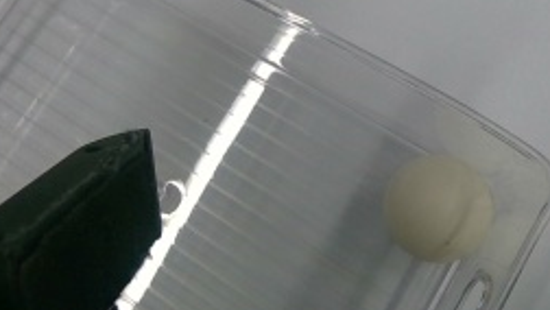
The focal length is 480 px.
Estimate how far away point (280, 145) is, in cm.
21.9
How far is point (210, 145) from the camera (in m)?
0.221
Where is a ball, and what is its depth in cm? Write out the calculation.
Position in the image: (437, 208)
Endpoints: (396, 177), (482, 241)
Apparent size = √((482 - 396)² + (241 - 177)²) = 107 px
True size ≈ 3.8 cm
Distance = focal length × true size / apparent size = 480 × 3.8 / 107 = 17.0 cm
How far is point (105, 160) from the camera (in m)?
0.075
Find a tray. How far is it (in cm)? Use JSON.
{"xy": [136, 73], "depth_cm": 23.1}
